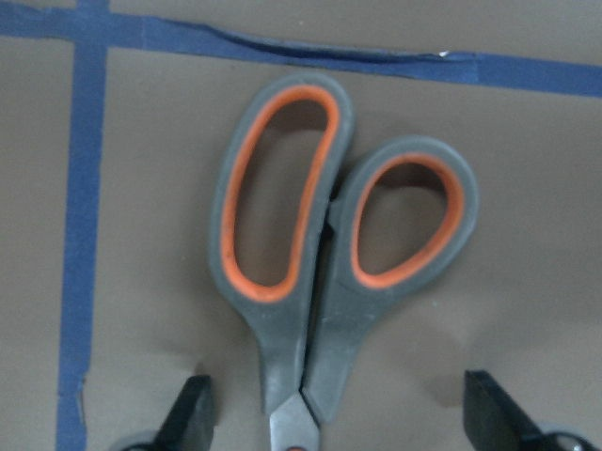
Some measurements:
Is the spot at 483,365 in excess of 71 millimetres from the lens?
Yes.
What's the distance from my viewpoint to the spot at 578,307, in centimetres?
14.6 centimetres.
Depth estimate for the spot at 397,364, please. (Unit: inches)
5.7 inches.
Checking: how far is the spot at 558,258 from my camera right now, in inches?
5.7 inches.
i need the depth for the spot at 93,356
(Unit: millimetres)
141 millimetres.
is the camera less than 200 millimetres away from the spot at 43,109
Yes.
